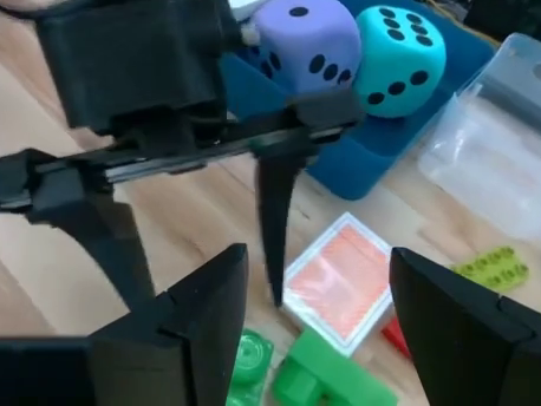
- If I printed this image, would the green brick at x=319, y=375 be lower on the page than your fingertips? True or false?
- True.
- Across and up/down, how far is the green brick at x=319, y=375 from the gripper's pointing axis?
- The gripper should go 0.009 metres to the right and 0.112 metres down.
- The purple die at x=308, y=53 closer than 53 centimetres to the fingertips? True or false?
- True
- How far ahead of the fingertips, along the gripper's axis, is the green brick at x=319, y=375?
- About 0.068 metres along the axis.
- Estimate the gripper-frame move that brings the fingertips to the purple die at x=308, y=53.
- The fingertips will meet the purple die at x=308, y=53 after a gripper-frame move of 0.009 metres to the right, 0.054 metres up and 0.236 metres forward.
